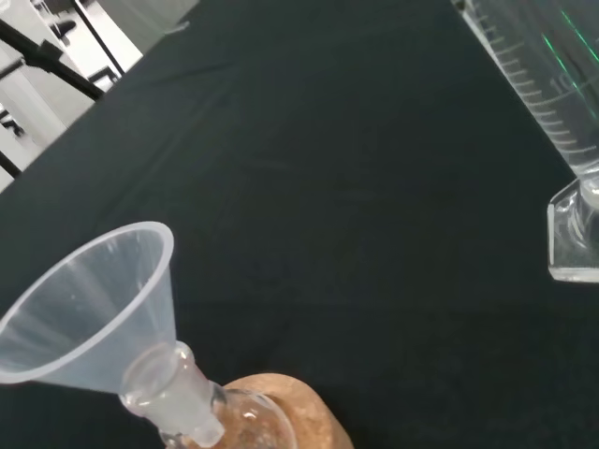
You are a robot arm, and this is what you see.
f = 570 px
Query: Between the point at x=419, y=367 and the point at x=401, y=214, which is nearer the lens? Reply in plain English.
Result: the point at x=419, y=367
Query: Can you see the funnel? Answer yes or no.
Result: yes
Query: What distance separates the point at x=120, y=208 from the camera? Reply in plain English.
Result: It's about 19.9 inches away.
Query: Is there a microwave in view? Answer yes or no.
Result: no
